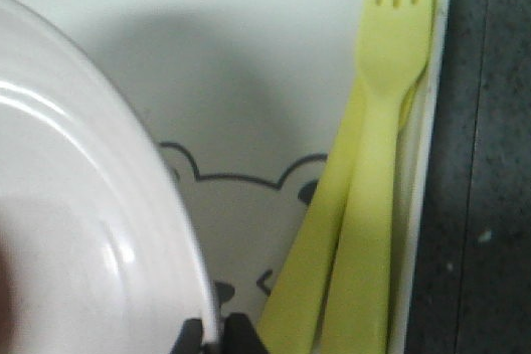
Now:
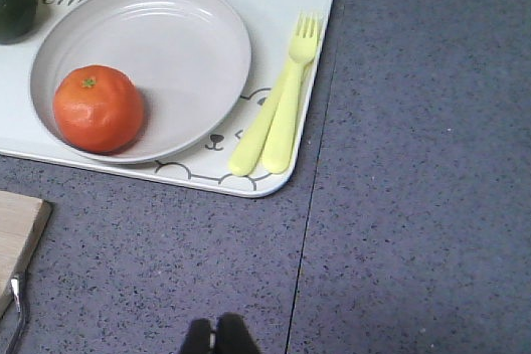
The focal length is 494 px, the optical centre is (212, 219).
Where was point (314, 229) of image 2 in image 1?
out of view
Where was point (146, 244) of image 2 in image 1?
out of view
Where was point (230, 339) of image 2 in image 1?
on the gripper
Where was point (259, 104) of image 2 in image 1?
[304, 199]
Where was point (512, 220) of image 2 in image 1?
out of view
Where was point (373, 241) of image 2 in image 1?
out of view
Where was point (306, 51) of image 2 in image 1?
[403, 53]
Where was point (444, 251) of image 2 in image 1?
out of view
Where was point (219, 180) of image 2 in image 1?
out of view
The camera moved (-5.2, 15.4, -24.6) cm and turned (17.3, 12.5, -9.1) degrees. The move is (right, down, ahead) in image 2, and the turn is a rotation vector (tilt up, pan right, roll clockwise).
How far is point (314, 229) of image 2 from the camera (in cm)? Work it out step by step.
In image 1: out of view, so can't triangulate
Depth by eye ≈ 38.5 cm
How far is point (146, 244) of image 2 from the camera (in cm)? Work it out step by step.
In image 1: out of view, so can't triangulate
Depth by eye ≈ 39.6 cm
